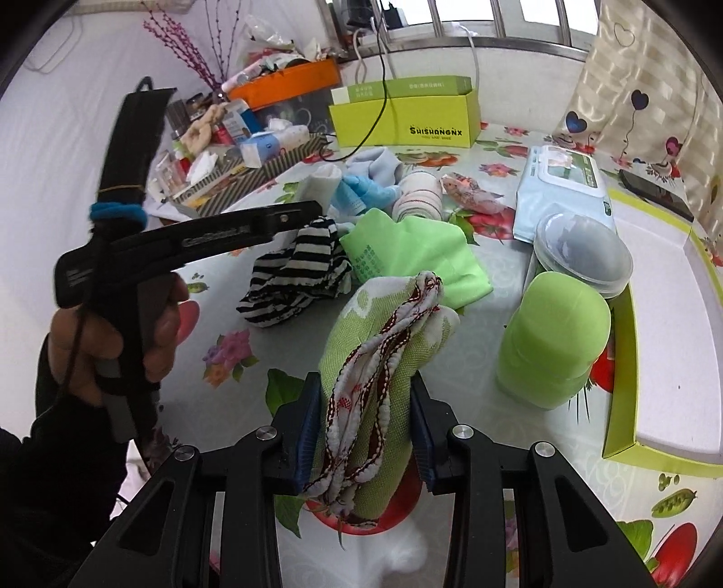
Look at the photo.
Of the two, the lidded jar @ (583, 258) and the surface at (264, 150), the one nearest the camera is the lidded jar @ (583, 258).
Of the two, the bright green cloth @ (416, 258) and the green plastic container @ (554, 348), the one nearest the camera is the green plastic container.
Of the two, the fruit-print tablecloth @ (531, 424) and the surface at (428, 72), the one nearest the camera is the fruit-print tablecloth @ (531, 424).
Of the two, the surface at (392, 69) and the surface at (176, 164), the one nearest the camera is the surface at (392, 69).
Of the two, the surface at (345, 393) and the surface at (457, 128), the one nearest the camera is the surface at (345, 393).
